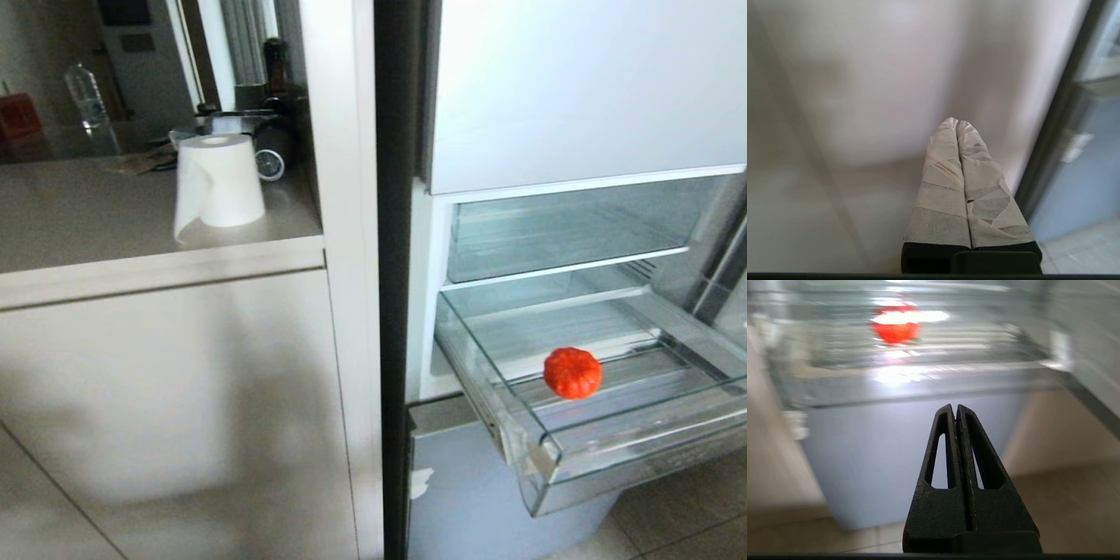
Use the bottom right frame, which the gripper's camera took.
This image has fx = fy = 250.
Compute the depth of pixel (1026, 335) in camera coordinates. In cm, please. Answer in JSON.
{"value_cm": 54.9}
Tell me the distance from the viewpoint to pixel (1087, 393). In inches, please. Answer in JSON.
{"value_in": 16.4}
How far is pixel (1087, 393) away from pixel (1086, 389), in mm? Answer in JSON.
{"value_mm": 7}
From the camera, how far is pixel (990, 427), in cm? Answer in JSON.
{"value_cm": 69.2}
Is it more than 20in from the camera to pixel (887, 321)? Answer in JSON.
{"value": false}
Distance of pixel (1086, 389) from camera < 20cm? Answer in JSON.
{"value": false}
